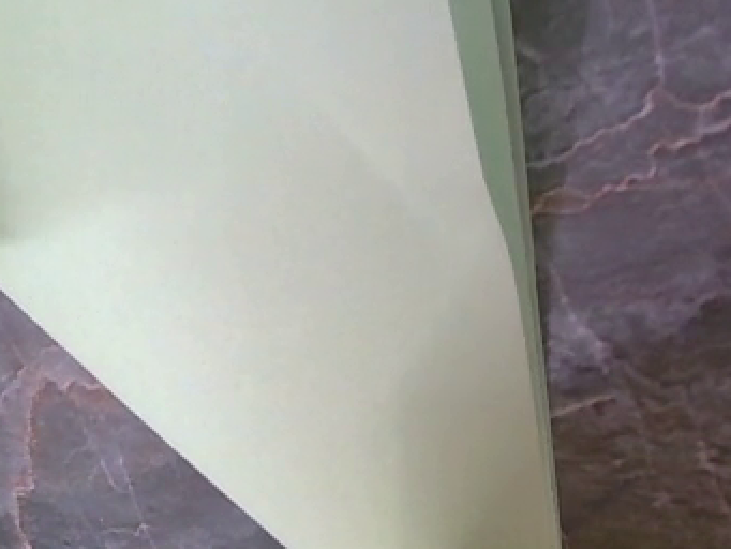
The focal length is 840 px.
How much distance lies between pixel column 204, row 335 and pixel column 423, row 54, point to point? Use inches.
Roughly 2 inches in a straight line.
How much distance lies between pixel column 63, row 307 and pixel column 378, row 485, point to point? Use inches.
Roughly 2 inches in a straight line.
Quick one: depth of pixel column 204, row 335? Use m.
Estimated at 0.10 meters.
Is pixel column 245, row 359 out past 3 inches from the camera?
yes
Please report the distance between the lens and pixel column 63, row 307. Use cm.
Maybe 12 centimeters.
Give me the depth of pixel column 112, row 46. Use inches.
Maybe 4 inches.
